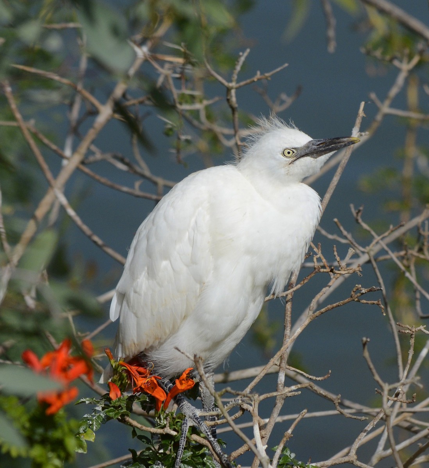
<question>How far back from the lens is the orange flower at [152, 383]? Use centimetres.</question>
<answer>75.2 centimetres.</answer>
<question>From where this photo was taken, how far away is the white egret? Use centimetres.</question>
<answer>80.6 centimetres.</answer>
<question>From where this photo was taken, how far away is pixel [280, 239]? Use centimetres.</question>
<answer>79.5 centimetres.</answer>
